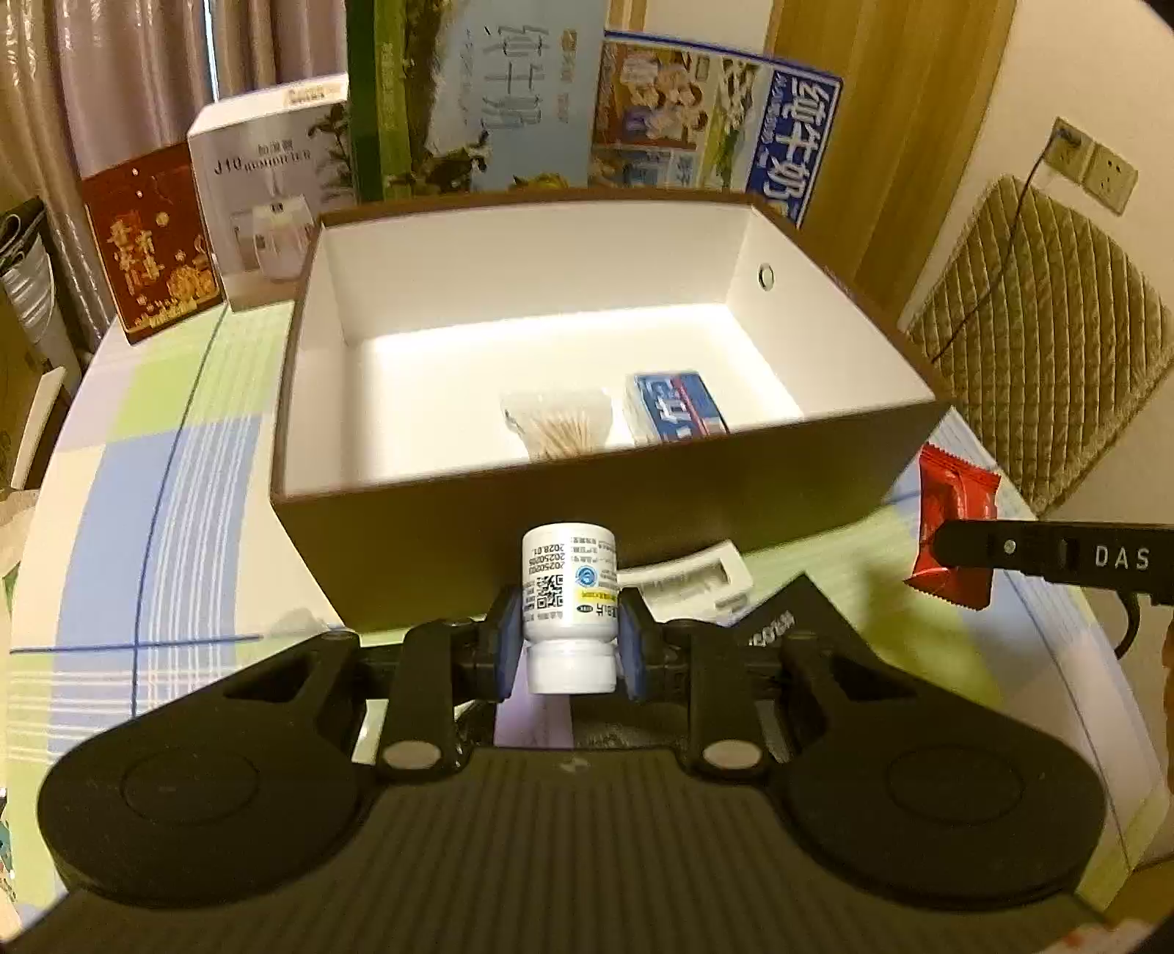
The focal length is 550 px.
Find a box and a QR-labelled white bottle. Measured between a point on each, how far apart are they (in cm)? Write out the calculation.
Box: at (405, 492), depth ~ 18.4 cm
QR-labelled white bottle: at (569, 561), depth ~ 14.0 cm
Offset across the image ~ 5.9 cm
Depth offset = 18.4 - 14.0 = 4.4 cm
Straight-line distance = sqrt(offset across the image**2 + depth offset**2) = sqrt(5.9**2 + 4.4**2) = 7.4 cm
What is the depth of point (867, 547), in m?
0.33
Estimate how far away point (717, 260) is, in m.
0.44
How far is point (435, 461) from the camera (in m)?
0.34
